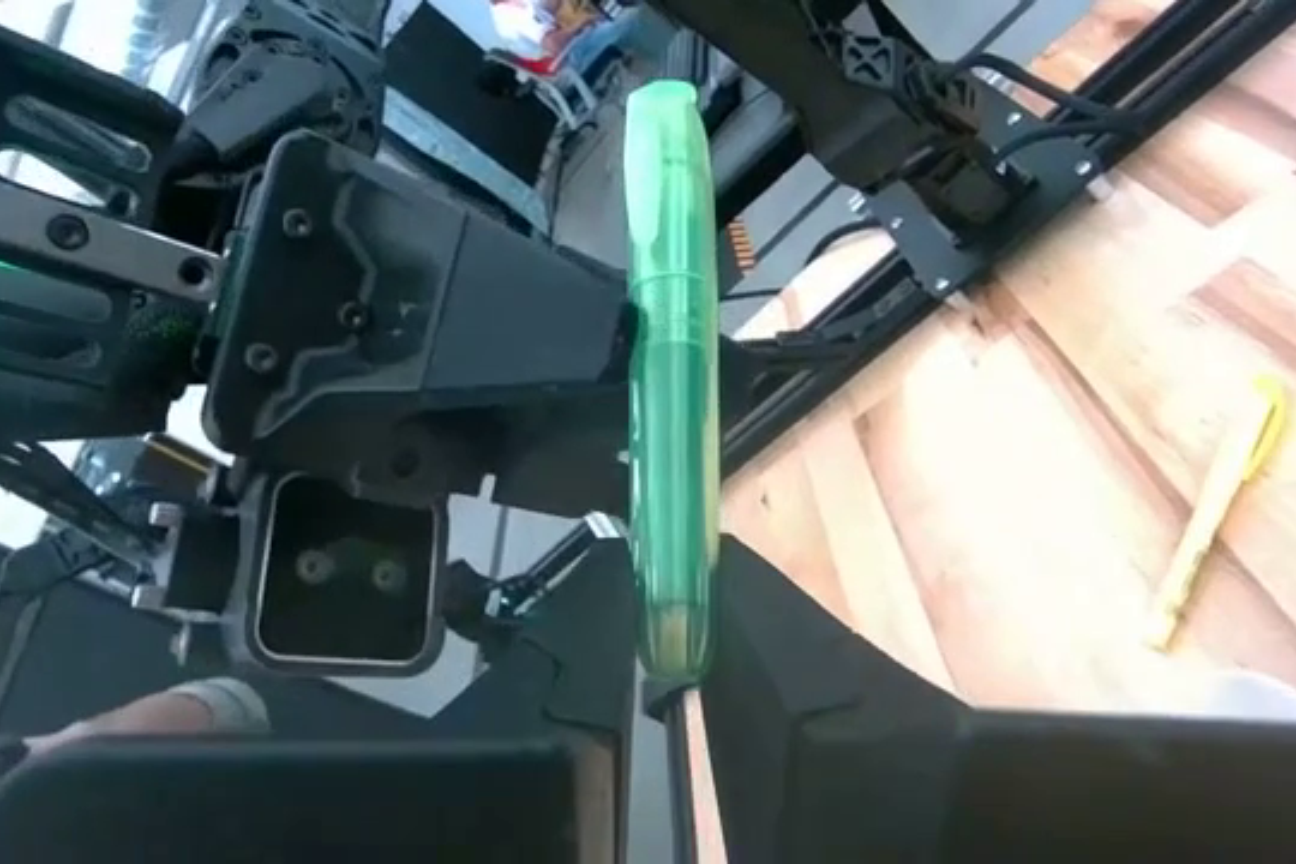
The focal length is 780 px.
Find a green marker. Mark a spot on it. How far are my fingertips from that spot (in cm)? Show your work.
Where the fingertips would meet: pixel (658, 568), depth ~ 10.9 cm
Green marker: pixel (668, 171), depth ~ 10.3 cm
Ahead = object depth - fingertip depth = 10.3 - 10.9 = -0.6 cm
Right of the fingertips ~ 0.1 cm
Down from the fingertips ~ -5.4 cm
Straight-line distance = sqrt(ahead**2 + right**2 + down**2) = sqrt((-0.6)**2 + 0.1**2 + (-5.4)**2) = 5.4 cm
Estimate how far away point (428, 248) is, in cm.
12.6
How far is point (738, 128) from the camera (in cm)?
90.8
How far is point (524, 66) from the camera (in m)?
5.07
